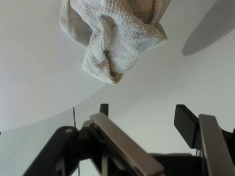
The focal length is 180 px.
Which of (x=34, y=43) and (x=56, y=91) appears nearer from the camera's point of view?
(x=34, y=43)

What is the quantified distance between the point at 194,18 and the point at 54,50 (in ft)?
1.149

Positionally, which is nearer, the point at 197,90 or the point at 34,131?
the point at 197,90

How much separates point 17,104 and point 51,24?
25.8cm

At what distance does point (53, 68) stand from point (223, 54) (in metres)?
0.397

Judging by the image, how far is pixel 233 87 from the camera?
0.432m

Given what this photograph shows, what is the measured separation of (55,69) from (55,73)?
1.2 cm

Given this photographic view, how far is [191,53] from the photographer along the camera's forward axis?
0.493 meters

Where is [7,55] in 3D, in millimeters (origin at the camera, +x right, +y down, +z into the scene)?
(-213, -63, 339)

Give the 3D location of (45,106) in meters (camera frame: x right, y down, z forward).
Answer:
(-0.197, 0.050, 0.484)

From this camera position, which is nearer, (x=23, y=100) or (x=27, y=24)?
(x=27, y=24)

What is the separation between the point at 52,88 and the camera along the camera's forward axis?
1.424 feet

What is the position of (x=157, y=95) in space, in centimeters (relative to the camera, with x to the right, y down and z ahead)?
(12.8, 2.3, 58.4)

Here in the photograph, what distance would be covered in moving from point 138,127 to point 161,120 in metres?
0.104

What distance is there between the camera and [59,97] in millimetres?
466

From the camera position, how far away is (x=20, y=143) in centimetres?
113.9

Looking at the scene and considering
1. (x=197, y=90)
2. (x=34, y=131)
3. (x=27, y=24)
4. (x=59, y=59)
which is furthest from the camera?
(x=34, y=131)

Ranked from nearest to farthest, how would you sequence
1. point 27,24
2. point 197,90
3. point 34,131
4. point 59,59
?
point 27,24
point 59,59
point 197,90
point 34,131

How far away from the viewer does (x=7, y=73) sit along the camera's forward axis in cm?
37.3

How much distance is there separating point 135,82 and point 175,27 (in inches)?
8.75

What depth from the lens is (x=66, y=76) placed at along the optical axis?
420 mm

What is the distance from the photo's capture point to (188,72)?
0.505 meters

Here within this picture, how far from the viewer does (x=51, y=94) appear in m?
0.448
